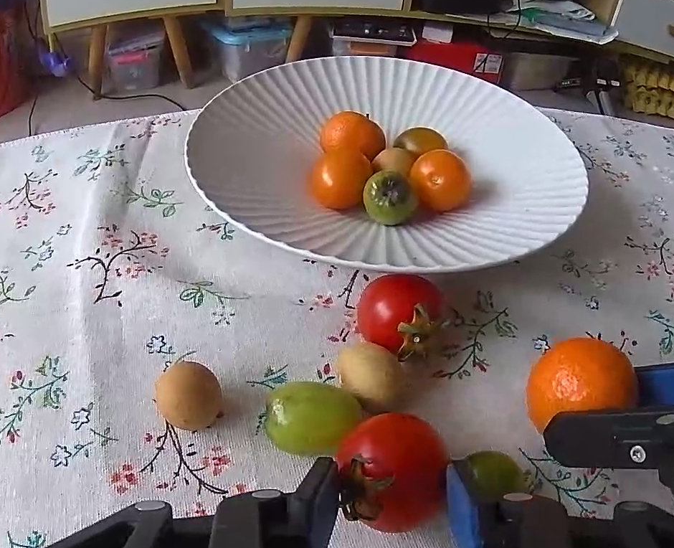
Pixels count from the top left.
the plate at (x=264, y=196) distance from lens	25.5 centimetres.
the spot at pixel (x=240, y=190)/the spot at pixel (x=310, y=128) closer to camera	The spot at pixel (x=240, y=190).
range to the spot at pixel (x=47, y=537)	15.3 centimetres.
the spot at pixel (x=652, y=263) z-depth	28.3 centimetres.
closest between the spot at pixel (x=36, y=324) and the spot at pixel (x=399, y=48)	The spot at pixel (x=36, y=324).
line length the plate at (x=264, y=196) to the spot at pixel (x=47, y=537)	17.7 centimetres.
